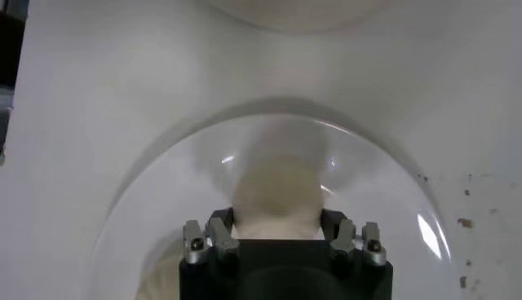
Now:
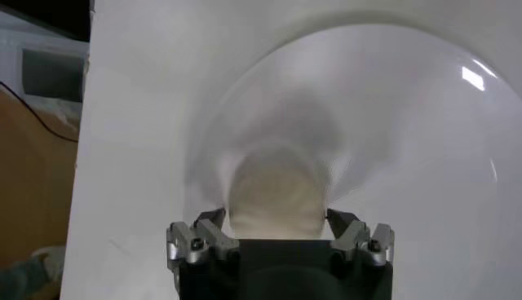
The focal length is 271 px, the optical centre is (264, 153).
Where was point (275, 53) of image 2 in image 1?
[179, 143]
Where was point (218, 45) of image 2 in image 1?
[134, 132]
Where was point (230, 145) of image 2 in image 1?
[140, 232]
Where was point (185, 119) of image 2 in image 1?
[101, 204]
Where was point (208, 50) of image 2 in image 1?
[124, 137]
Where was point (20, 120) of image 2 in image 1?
out of view
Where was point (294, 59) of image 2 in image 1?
[199, 147]
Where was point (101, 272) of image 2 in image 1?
out of view
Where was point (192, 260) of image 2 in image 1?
on the gripper
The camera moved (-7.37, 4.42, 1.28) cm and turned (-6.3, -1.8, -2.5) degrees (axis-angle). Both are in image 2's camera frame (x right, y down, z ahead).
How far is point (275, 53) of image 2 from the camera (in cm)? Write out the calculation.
In image 1: (179, 143)
Lens distortion: small
Without the rotation = (179, 143) rotated by (6.3, 1.8, 2.5) degrees = (189, 110)
Disparity in x = 189 - 275 = -86 px
Pixels from centre = 189 - 264 = -75 px
Depth = (focal length × move right - pixels from centre × move ahead) / disparity = (271 × (-7.37) - (-75) × 1.28) / (-86) = (-1997.27 - (-96)) / (-86) = -1901.27 / (-86) = 22.1 cm
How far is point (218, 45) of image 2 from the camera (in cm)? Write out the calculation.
In image 1: (134, 132)
Lens distortion: small
Without the rotation = (134, 132) rotated by (6.3, 1.8, 2.5) degrees = (144, 97)
Disparity in x = 144 - 218 = -74 px
Pixels from centre = 144 - 264 = -120 px
Depth = (focal length × move right - pixels from centre × move ahead) / disparity = (271 × (-7.37) - (-120) × 1.28) / (-74) = (-1997.27 - (-153.6)) / (-74) = -1843.67 / (-74) = 24.9 cm
